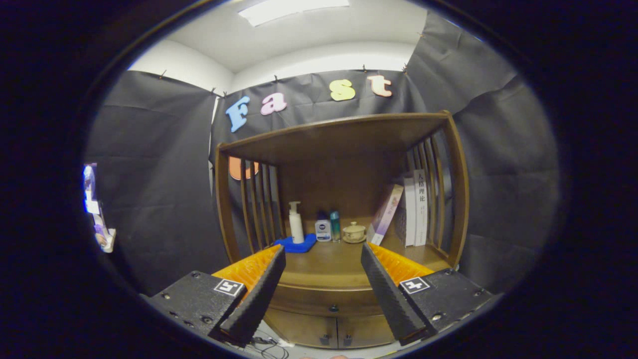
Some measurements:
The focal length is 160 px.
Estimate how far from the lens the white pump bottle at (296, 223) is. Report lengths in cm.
56.3 cm
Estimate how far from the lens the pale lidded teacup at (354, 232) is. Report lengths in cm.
51.8 cm
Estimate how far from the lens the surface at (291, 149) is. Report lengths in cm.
41.9 cm
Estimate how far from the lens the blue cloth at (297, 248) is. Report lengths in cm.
49.2 cm
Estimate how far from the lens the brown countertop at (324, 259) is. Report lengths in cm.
42.4 cm
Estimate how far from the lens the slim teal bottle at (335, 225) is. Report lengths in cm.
58.4 cm
